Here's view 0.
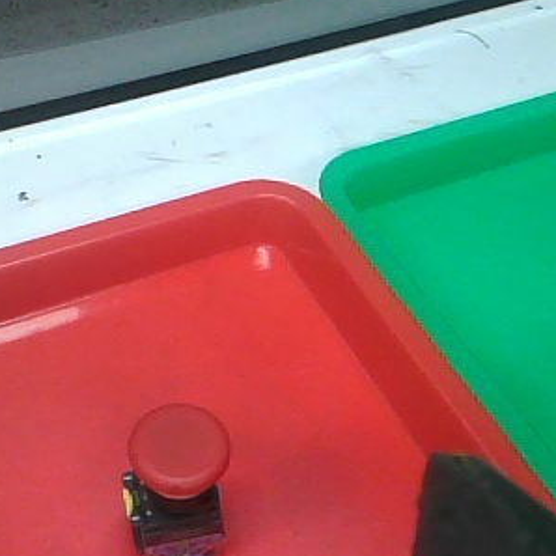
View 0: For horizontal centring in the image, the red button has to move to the right.
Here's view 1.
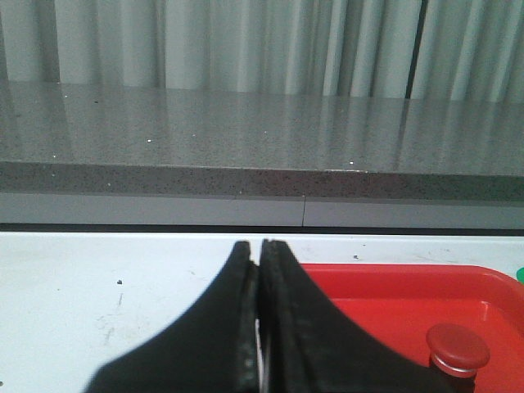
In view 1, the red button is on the right.
